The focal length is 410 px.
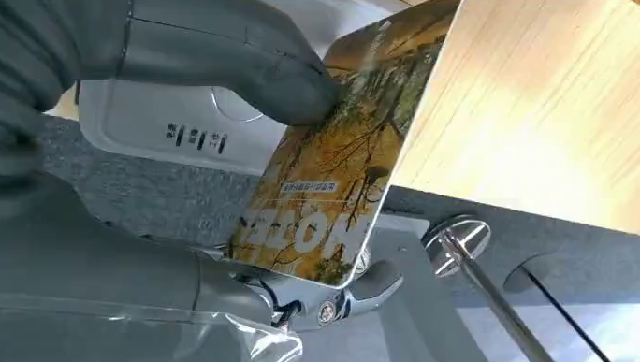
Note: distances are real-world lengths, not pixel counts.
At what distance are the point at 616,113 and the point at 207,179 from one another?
36.33 inches

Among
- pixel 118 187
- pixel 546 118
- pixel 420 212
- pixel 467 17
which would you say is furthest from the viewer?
pixel 420 212

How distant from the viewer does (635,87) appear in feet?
0.84

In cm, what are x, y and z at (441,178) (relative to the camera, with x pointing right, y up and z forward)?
(7.4, 0.2, 24.9)

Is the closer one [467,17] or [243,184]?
[467,17]

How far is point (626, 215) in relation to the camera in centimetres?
35.6

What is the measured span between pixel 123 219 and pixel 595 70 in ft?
3.50

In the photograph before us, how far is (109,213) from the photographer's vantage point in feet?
3.37

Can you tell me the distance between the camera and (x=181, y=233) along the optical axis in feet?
3.72

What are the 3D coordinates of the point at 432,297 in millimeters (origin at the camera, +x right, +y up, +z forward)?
(326, -339, 1179)

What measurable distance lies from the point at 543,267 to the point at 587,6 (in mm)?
2031

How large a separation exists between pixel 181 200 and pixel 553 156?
0.95 meters

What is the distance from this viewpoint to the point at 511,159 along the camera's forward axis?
0.26 metres

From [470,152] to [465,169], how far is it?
0.55 inches

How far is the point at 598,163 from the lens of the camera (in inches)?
11.56

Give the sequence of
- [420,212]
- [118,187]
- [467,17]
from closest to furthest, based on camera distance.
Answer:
[467,17], [118,187], [420,212]

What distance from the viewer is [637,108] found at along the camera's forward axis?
271 mm

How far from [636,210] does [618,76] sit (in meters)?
0.17

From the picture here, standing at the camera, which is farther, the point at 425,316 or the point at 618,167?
the point at 425,316

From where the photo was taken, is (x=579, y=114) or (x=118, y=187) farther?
(x=118, y=187)

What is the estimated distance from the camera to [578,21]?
208 millimetres

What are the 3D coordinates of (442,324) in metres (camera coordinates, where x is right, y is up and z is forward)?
(0.332, -0.390, 1.110)

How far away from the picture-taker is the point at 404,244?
132.6cm
